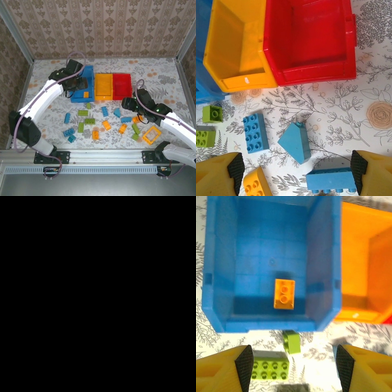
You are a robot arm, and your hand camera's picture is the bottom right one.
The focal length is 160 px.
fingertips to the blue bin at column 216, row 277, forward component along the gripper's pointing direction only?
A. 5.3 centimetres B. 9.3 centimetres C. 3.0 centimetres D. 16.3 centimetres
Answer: B.
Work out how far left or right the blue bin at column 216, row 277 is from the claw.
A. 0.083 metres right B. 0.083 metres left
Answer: B.
